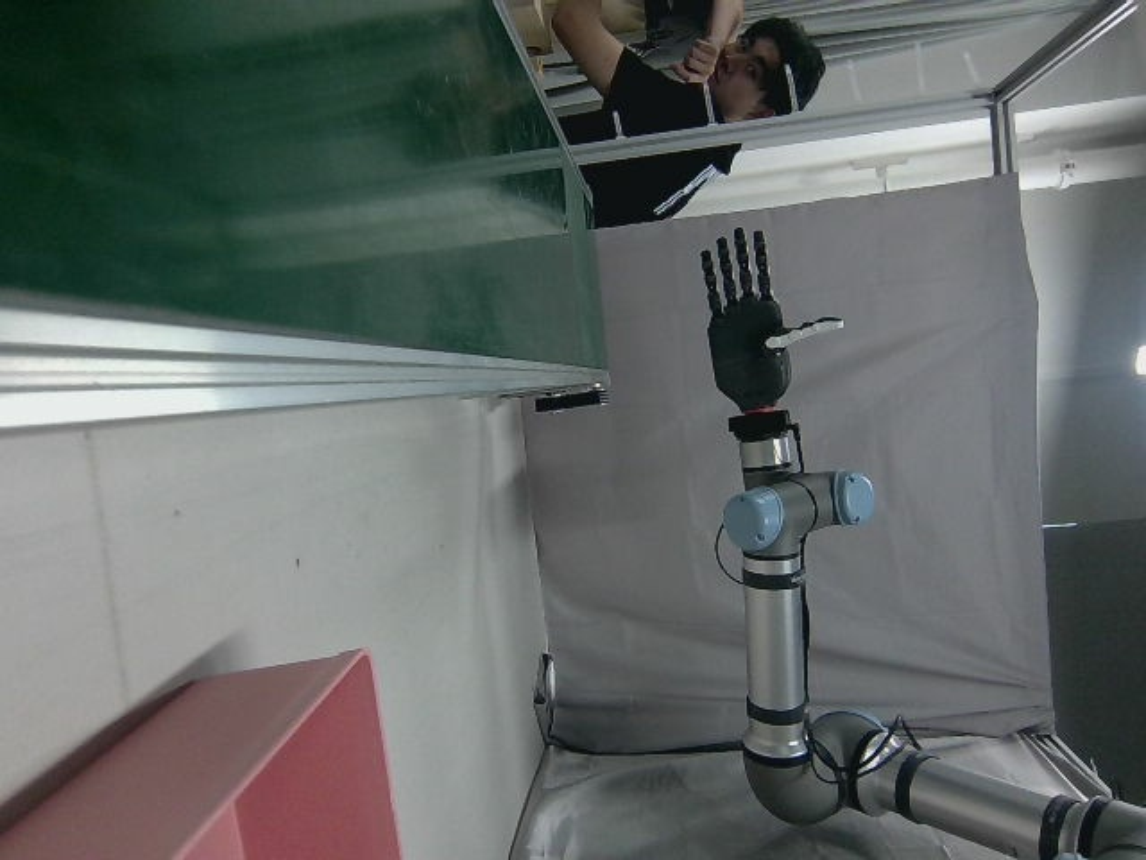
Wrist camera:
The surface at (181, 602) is 0.0 centimetres above the tabletop.
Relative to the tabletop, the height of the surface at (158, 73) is 20.7 centimetres.
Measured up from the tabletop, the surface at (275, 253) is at 20.6 centimetres.
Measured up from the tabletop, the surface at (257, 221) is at 20.6 centimetres.
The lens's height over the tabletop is 30.2 centimetres.
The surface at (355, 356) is 20.5 centimetres above the tabletop.
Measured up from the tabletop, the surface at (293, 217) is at 20.6 centimetres.
